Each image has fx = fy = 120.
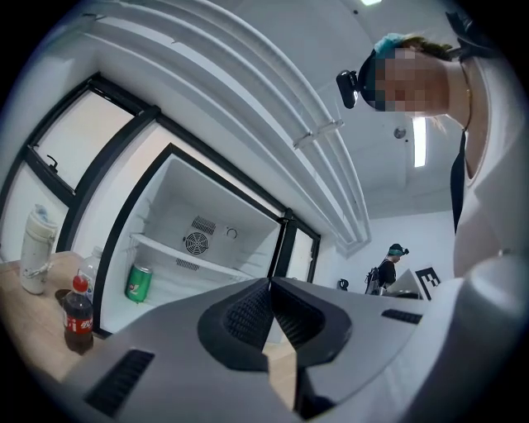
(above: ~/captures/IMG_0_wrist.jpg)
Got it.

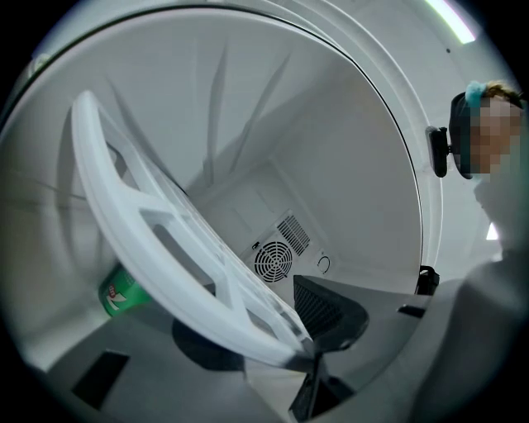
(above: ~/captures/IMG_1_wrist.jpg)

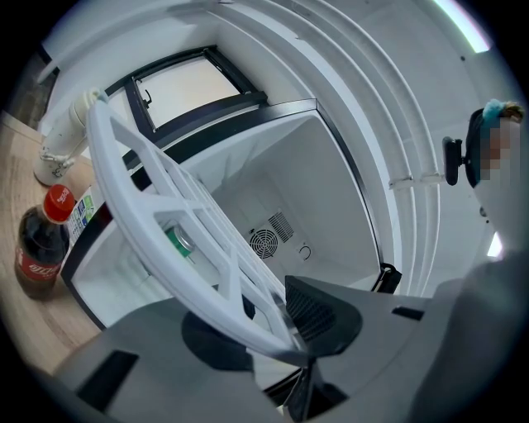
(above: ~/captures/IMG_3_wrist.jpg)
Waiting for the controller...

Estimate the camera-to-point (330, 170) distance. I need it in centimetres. about 19.2 cm
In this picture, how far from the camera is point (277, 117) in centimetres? about 12.6 cm
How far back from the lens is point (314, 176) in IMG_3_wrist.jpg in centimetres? about 22.6 cm
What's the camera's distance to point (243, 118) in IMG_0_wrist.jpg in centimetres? about 84.3 cm
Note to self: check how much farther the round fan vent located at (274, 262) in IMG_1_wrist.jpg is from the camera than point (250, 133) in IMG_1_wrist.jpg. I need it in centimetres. about 11.8 cm
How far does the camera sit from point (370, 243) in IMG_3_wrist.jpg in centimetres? about 20.5 cm
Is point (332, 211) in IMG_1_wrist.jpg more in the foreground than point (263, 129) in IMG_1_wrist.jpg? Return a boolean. false
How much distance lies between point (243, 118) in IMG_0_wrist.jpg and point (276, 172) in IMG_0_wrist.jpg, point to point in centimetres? about 52.1 cm
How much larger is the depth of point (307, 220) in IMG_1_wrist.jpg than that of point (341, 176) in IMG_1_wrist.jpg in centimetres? about 11.0 cm
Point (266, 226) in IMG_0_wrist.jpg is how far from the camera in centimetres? about 42.7 cm
